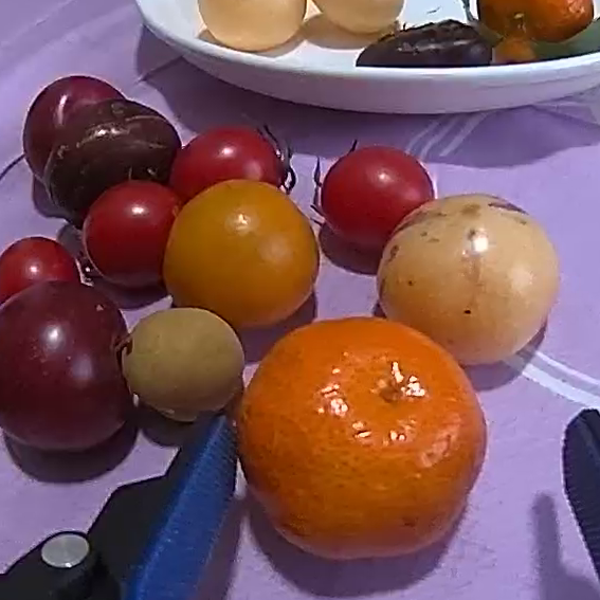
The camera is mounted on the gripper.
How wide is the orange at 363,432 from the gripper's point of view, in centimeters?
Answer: Looks like 4.6 centimeters.
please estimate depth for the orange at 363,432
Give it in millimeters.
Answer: 108 millimeters.
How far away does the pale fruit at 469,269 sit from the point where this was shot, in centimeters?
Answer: 14.7 centimeters or so.
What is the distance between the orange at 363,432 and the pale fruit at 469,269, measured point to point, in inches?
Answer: Around 2.0 inches, point to point.
